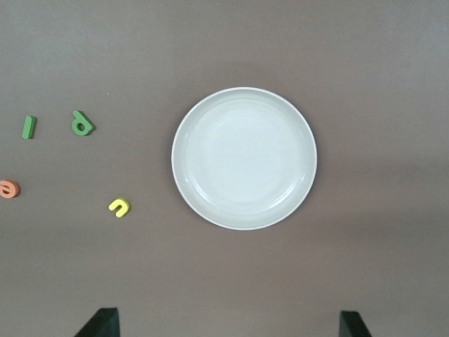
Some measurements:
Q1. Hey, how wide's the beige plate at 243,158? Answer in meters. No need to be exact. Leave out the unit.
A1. 0.20

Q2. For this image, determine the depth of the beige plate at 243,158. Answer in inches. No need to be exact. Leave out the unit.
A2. 21

